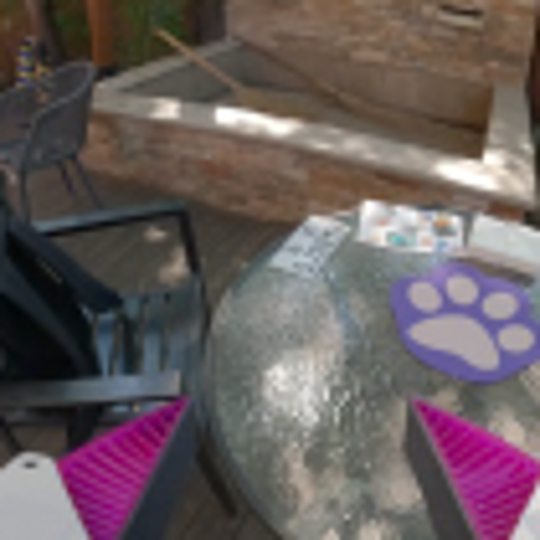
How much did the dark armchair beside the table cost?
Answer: I can't tell from a photo.
Find the distance between the point at (501, 7) and the camera.
Answer: 246 cm.
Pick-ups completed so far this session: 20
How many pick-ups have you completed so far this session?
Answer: I have completed 20 pick-ups so far this session.
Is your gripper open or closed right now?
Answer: Open
Which has the larger depth value, the point at (136, 136) or the paw-print mat at (475, 316)?
Answer: The point at (136, 136).
Depth estimate for the point at (120, 218), please.
Answer: 109 cm.
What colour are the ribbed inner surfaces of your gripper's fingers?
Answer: Bright pink (magenta)
Give the 3D distance separating the paw-print mat at (475, 316) and the point at (120, 218).
Answer: 85 cm.
